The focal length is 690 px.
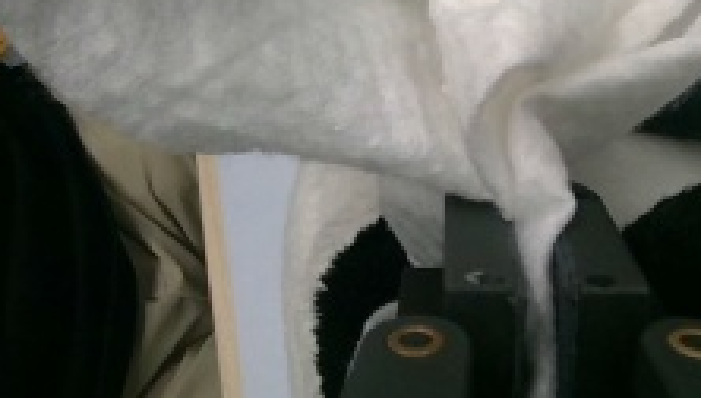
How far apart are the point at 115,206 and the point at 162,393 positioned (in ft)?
0.344

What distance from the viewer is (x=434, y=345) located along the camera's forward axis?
7.0 centimetres

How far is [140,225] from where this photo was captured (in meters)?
0.403

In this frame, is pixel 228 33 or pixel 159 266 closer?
pixel 228 33

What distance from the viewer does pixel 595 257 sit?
7.8 cm

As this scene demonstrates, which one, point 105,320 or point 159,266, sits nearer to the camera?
point 105,320

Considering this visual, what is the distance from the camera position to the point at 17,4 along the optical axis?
83 millimetres

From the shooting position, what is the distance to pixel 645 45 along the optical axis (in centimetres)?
9.0

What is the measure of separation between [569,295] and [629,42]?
0.039 meters

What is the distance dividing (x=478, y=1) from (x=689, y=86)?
0.123ft

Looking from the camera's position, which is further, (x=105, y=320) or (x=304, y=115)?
(x=105, y=320)

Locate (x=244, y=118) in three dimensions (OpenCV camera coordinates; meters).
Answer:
(-0.013, -0.011, 0.092)

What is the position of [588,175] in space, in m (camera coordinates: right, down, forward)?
(0.039, -0.004, 0.108)

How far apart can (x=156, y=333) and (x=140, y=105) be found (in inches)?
12.50

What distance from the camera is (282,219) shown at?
0.264 metres

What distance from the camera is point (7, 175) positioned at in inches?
13.98

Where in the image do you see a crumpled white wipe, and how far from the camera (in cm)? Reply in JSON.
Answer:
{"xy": [412, 4], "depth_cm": 9.6}

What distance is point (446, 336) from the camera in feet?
0.232
